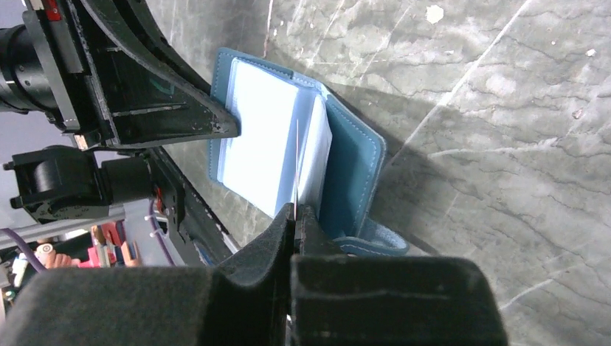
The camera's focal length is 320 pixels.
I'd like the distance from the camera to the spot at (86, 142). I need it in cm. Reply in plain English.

The estimated depth of the spot at (86, 142) from the camera is 20.2 centimeters.

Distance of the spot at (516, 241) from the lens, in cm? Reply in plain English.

The spot at (516, 241) lies at roughly 11.9 centimeters from the camera.

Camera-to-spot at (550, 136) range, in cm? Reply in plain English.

The spot at (550, 136) has a depth from the camera of 10.5 centimeters.

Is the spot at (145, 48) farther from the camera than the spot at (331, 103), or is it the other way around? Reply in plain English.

In terms of distance to the camera, between the spot at (145, 48) and the spot at (331, 103) the larger belongs to the spot at (145, 48).

